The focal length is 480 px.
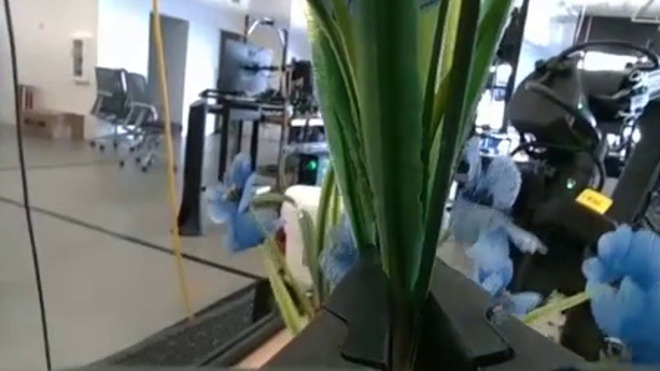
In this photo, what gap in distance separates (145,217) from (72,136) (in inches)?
80.67

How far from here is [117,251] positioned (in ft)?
10.29

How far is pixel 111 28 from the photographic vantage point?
521.5cm

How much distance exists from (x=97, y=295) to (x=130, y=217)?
4.549ft

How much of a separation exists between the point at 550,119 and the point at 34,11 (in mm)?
5996

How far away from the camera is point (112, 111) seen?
5281mm

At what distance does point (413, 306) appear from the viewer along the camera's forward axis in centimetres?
8.6

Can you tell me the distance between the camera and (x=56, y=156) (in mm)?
5167

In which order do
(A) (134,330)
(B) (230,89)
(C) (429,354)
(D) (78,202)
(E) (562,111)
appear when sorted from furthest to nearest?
(B) (230,89)
(D) (78,202)
(A) (134,330)
(E) (562,111)
(C) (429,354)

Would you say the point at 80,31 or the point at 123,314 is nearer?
the point at 123,314

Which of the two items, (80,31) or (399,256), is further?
(80,31)

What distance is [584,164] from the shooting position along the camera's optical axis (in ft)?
1.41

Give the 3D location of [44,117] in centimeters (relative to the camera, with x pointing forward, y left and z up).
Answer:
(522.3, 303.4, 72.8)

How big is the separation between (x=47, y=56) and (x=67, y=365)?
432.4 centimetres

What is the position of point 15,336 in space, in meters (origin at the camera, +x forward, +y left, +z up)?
(2.056, 1.329, -0.640)

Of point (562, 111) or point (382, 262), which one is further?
point (562, 111)

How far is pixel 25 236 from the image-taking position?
3146mm

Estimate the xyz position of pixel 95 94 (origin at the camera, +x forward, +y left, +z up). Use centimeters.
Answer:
(525.8, 252.2, 97.2)

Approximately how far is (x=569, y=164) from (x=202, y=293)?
2598mm

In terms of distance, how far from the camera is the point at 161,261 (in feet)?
10.04

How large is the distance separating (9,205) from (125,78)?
2071mm

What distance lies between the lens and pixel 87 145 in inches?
207.79

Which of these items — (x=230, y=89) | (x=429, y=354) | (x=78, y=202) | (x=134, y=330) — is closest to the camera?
(x=429, y=354)
